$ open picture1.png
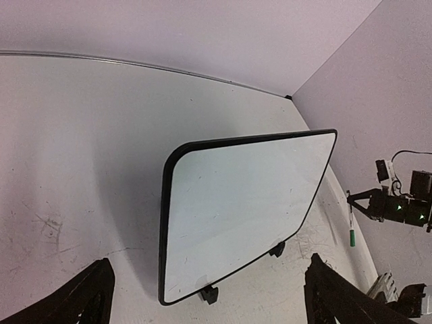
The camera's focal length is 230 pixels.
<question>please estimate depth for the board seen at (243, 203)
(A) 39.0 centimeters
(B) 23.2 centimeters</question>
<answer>B</answer>
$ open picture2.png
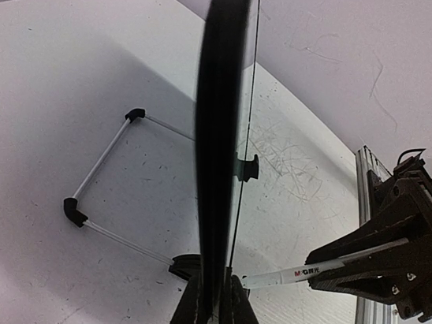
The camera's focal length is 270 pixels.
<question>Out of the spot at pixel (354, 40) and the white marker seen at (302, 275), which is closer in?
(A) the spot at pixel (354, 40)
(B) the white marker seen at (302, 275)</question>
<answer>B</answer>
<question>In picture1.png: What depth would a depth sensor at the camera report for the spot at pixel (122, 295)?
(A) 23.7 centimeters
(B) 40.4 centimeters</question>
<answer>A</answer>
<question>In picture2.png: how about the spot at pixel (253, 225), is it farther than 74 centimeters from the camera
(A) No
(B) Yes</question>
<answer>A</answer>
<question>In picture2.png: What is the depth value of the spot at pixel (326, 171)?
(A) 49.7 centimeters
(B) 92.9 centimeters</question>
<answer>A</answer>
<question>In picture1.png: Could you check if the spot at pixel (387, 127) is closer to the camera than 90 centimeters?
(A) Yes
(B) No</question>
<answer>A</answer>
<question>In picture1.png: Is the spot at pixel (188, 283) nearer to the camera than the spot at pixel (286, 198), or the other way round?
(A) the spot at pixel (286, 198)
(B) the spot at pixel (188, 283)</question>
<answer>B</answer>
